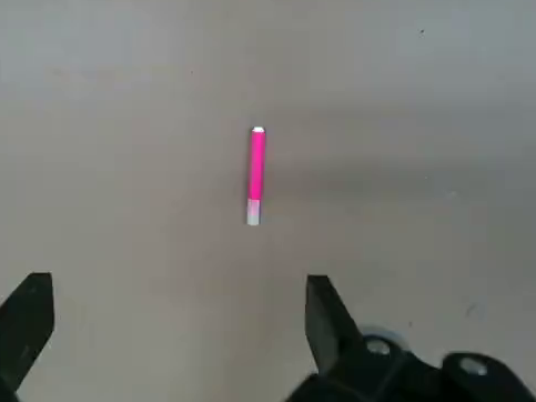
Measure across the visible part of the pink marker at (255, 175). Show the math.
Physical span ≈ 13.3 cm
Opposite edges: (253, 225), (258, 127)
Span in the image = √((258 − 253)² + (225 − 127)²) = 98 px
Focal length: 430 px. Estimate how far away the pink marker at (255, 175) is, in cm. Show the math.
Distance = focal length × physical span ÷ span in the image = 430 × 13.3 ÷ 98 = 58.4 cm
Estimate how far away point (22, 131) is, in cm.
57.6
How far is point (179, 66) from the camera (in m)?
0.56
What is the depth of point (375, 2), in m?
0.54
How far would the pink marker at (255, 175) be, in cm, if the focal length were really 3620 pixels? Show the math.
Distance = focal length × physical span ÷ span in the image = 3620 × 13.3 ÷ 98 = 491.3 cm
